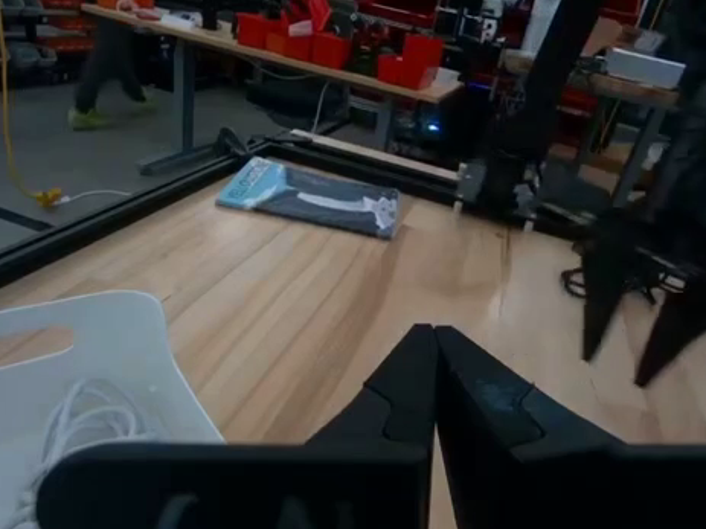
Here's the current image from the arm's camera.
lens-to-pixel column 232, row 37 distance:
105.6 inches
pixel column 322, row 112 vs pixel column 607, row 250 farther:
pixel column 322, row 112
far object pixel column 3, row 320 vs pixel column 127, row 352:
pixel column 127, row 352
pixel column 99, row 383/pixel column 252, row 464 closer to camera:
pixel column 252, row 464
